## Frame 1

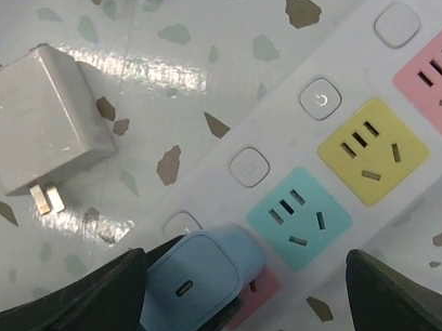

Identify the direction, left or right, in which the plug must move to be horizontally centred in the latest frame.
right
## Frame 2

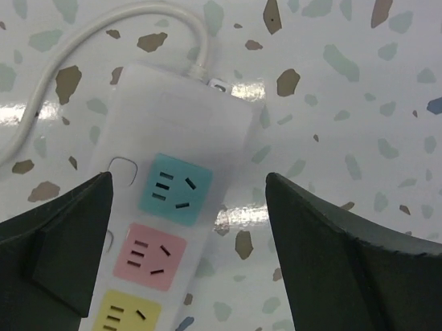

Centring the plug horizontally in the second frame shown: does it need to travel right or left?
right
